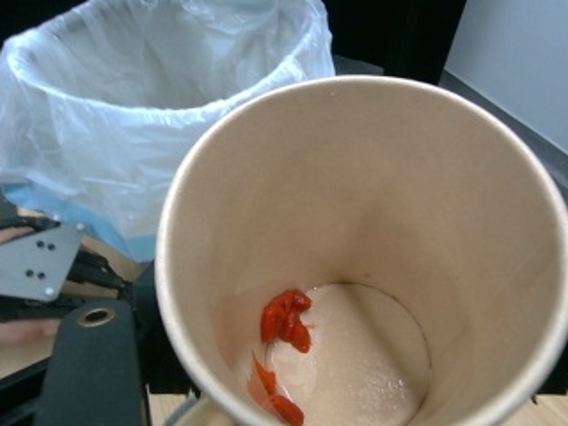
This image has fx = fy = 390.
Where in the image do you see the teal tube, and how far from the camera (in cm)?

Teal tube not visible

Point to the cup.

(x=362, y=258)

